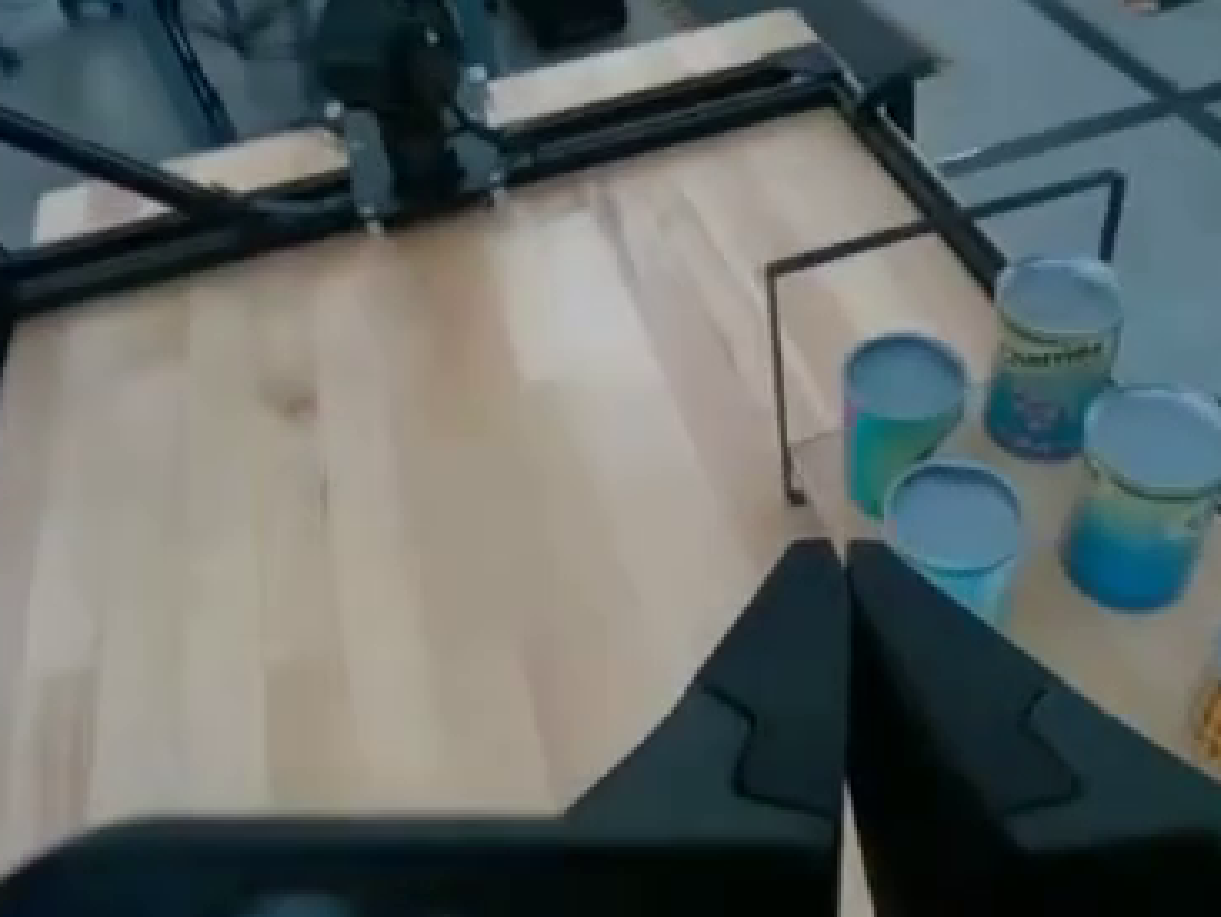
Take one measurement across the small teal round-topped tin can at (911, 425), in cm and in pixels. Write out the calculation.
Physical size: about 5.5 cm
Opposite edges: (845, 425), (955, 425)
Size in the image = 955 - 845 = 110 px
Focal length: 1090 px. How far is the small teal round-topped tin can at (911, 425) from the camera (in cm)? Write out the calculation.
Distance from the camera = focal length * physical size / size in the image = 1090 * 5.5 / 110 = 54.5 cm
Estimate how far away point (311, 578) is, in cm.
66.3
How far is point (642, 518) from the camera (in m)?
0.67
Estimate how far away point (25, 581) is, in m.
0.68
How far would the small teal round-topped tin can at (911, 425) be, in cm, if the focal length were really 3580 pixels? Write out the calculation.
Distance from the camera = focal length * physical size / size in the image = 3580 * 5.5 / 110 = 179.0 cm
